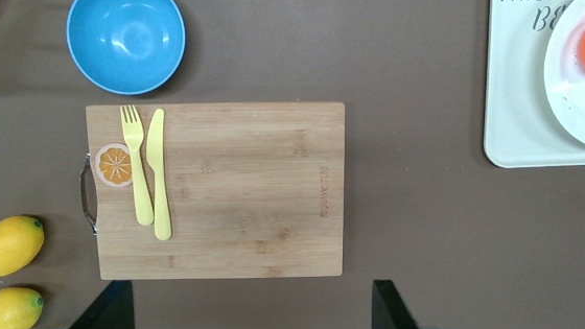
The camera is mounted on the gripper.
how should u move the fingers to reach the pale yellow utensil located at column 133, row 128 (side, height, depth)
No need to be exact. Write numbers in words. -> Left seventeen centimetres; up four centimetres; forward thirty-five centimetres.
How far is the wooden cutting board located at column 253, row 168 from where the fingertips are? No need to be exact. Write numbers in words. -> Thirty-six centimetres.
